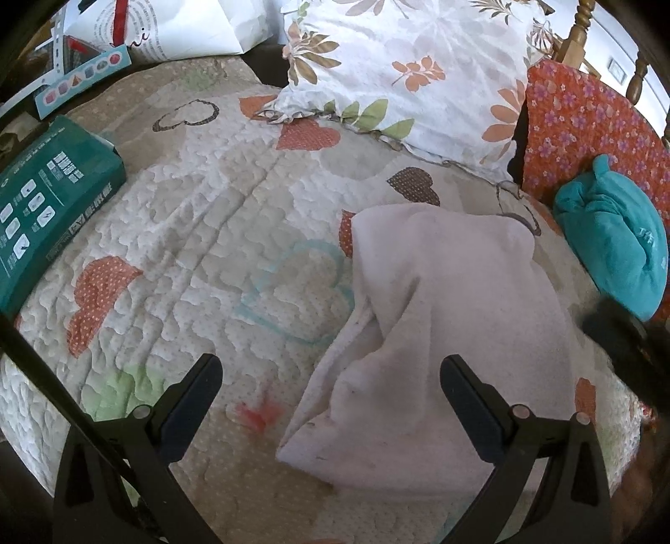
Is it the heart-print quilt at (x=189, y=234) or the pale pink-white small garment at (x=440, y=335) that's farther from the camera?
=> the heart-print quilt
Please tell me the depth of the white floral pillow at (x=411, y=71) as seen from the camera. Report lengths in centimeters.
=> roughly 26.3 centimeters
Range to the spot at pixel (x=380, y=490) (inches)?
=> roughly 4.0 inches
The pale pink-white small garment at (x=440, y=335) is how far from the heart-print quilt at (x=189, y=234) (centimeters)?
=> roughly 20.6 centimeters
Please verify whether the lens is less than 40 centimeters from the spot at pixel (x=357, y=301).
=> yes
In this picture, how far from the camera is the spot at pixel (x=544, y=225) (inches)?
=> roughly 12.9 inches
